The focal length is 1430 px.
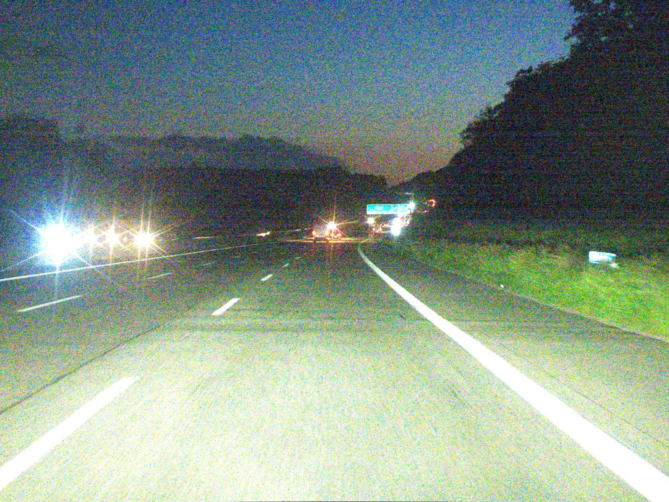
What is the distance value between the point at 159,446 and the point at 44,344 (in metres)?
8.95

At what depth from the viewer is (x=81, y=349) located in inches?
712

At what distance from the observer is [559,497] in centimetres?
842

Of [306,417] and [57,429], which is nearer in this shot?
[57,429]

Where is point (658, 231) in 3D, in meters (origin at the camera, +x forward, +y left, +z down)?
(40.96, -9.26, -0.55)

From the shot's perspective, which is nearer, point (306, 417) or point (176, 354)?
point (306, 417)

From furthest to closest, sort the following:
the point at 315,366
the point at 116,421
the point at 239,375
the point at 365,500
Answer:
the point at 315,366, the point at 239,375, the point at 116,421, the point at 365,500

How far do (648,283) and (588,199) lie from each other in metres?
30.0

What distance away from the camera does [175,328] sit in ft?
72.5

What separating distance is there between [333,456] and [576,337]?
1208 cm

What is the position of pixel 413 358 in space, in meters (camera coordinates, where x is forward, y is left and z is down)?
(17.35, -0.96, 1.29)

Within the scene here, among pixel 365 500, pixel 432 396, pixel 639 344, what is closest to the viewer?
pixel 365 500

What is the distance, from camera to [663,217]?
4262 centimetres

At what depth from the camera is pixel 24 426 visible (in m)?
11.2

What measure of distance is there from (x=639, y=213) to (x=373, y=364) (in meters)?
30.1

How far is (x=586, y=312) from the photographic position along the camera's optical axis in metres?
28.0

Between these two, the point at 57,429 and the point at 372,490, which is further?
the point at 57,429

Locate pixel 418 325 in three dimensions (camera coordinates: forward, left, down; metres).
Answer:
(23.72, -1.39, 1.22)

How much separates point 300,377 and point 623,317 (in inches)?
441

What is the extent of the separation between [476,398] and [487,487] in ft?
15.3

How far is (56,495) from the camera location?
8.27m

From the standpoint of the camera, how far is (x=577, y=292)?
30332 mm

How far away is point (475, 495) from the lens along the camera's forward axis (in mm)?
8421
